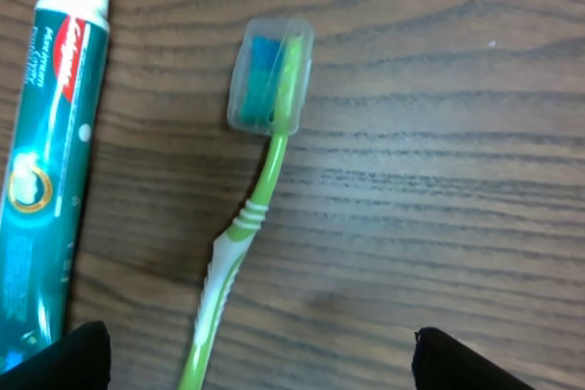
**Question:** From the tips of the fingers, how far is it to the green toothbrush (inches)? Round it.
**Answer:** It measures 2 inches.

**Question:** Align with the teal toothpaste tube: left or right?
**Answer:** The teal toothpaste tube? left.

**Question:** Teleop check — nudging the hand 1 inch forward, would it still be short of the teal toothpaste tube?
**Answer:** yes

